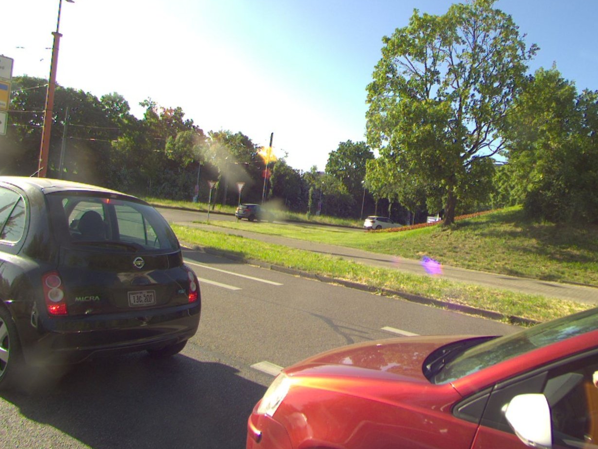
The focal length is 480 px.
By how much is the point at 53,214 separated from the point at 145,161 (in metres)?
74.2

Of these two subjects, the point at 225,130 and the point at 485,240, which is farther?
the point at 225,130

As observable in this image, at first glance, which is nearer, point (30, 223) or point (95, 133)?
point (30, 223)

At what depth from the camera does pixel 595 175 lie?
18557 millimetres

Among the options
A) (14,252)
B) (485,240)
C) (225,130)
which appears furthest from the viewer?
(225,130)

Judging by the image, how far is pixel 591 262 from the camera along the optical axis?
16232mm

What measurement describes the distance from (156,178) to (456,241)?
5995 centimetres

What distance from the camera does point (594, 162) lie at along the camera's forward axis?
1930cm

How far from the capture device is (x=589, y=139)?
18.4 metres

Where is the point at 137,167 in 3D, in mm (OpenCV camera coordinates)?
(-24660, -8445, 75213)

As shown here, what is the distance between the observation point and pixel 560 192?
66.3ft

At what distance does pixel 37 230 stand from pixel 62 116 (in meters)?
67.6

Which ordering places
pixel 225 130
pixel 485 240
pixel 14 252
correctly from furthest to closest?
1. pixel 225 130
2. pixel 485 240
3. pixel 14 252

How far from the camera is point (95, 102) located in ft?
242

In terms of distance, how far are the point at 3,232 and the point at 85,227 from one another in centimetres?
88

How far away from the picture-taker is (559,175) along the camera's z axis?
66.8ft

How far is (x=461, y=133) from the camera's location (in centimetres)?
1902

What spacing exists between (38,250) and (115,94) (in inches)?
3163

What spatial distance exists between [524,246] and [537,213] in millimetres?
3724

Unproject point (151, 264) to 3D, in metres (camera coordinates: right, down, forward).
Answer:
(-1.22, 0.32, 4.07)

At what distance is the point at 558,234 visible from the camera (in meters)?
19.2

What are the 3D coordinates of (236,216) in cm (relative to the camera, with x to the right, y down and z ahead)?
(-537, -66, 4207)

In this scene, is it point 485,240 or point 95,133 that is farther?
point 95,133
